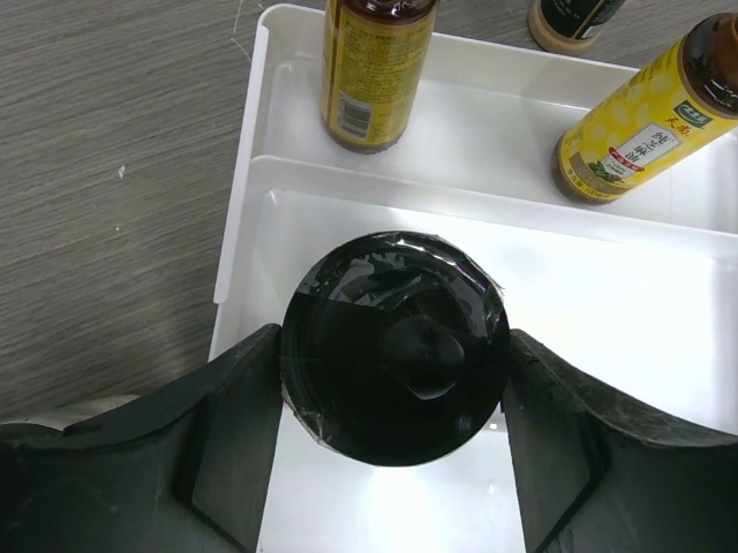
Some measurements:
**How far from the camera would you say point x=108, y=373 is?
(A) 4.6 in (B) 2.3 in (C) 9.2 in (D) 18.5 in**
(C) 9.2 in

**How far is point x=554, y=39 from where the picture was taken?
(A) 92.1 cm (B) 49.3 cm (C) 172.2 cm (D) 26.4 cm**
(D) 26.4 cm

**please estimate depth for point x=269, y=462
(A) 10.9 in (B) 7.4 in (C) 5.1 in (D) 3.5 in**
(C) 5.1 in

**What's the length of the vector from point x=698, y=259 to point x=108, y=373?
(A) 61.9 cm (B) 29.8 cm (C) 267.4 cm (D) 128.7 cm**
(B) 29.8 cm

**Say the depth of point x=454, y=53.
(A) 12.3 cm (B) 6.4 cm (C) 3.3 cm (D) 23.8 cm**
(D) 23.8 cm

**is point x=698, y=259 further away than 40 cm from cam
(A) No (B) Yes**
(A) No

